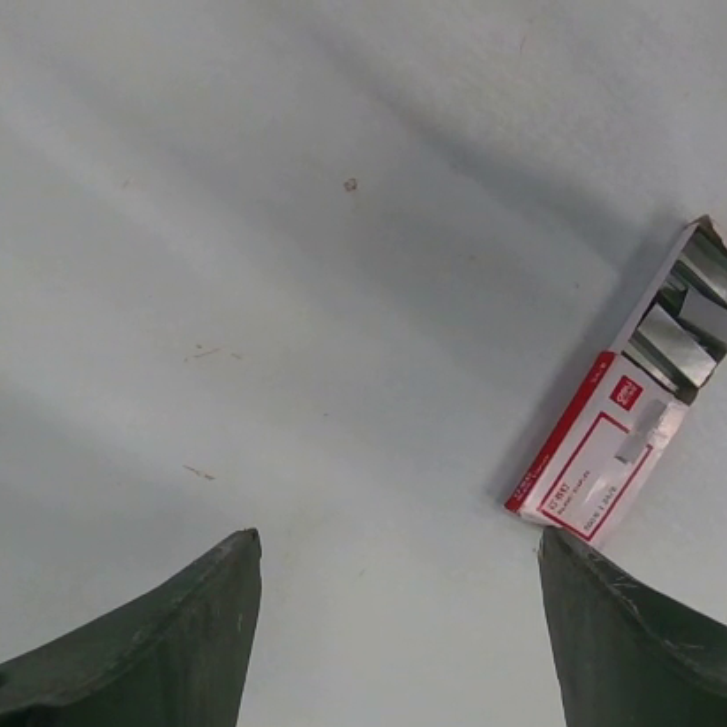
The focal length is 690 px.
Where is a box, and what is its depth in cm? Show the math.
Position in the image: (630, 405)
Edges: (597, 356), (684, 415)
Apparent size = √((684 - 597)² + (415 - 356)²) = 105 px
Physical size ≈ 4.0 cm
Depth = focal length × physical size / apparent size = 690 × 4.0 / 105 = 26.3 cm
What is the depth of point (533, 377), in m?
0.249
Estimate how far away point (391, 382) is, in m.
0.236
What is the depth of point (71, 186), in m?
0.200
